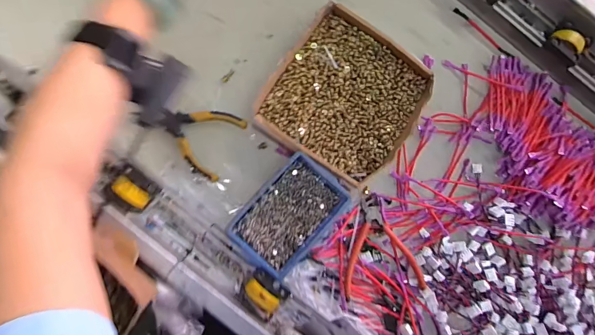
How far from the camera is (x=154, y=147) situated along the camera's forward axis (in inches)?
21.30

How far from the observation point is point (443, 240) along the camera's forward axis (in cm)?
56.5

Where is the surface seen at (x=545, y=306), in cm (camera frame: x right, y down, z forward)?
(35.1, 19.7, 55.7)

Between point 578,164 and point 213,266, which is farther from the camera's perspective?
point 578,164

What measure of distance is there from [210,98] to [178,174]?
118 millimetres

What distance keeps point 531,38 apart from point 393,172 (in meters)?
0.290

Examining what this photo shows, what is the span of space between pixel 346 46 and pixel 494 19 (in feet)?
0.783

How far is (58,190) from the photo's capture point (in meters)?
0.272

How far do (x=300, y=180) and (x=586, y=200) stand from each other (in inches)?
16.22

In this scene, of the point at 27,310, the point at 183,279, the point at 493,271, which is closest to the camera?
the point at 27,310

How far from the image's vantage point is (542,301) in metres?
0.558

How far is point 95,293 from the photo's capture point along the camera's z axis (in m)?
0.268

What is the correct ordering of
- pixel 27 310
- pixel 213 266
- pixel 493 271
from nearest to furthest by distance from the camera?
pixel 27 310
pixel 213 266
pixel 493 271

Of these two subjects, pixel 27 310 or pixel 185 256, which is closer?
pixel 27 310

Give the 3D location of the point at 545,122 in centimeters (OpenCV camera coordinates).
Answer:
(37.2, -6.7, 59.0)

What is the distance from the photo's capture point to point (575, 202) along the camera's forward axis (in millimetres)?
561

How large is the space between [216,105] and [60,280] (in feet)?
1.148

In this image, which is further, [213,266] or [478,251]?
[478,251]

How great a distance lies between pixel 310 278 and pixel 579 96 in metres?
0.492

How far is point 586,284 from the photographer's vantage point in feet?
1.869

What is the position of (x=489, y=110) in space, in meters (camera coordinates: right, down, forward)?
(0.291, -0.086, 0.594)

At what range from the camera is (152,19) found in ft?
1.144

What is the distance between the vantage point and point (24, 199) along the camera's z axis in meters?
0.257
